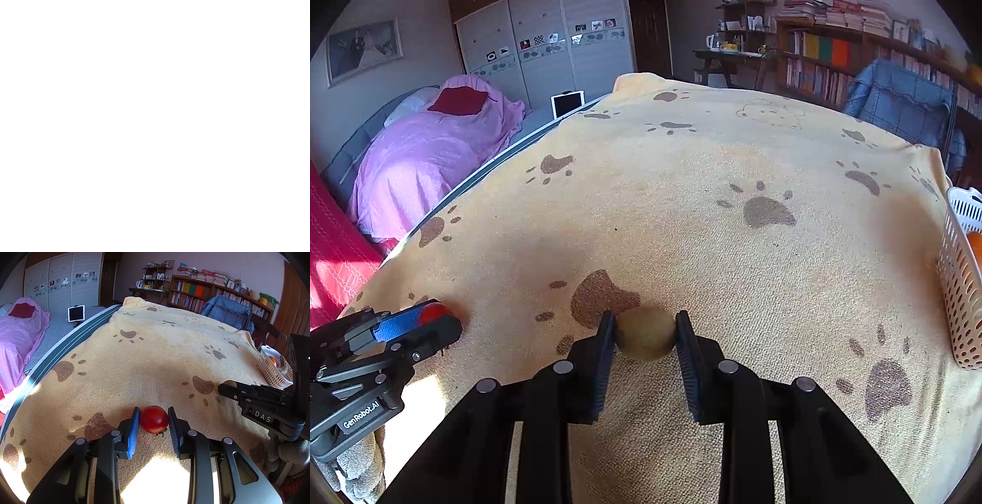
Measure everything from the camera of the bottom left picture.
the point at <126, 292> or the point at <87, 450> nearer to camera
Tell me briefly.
The point at <87, 450>, I think.

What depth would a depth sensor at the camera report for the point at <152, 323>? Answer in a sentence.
The camera is 319 mm from the point at <152, 323>.

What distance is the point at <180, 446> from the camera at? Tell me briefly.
Approximately 69 mm.

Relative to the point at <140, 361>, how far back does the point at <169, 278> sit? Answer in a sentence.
Depth difference is 1464 mm.

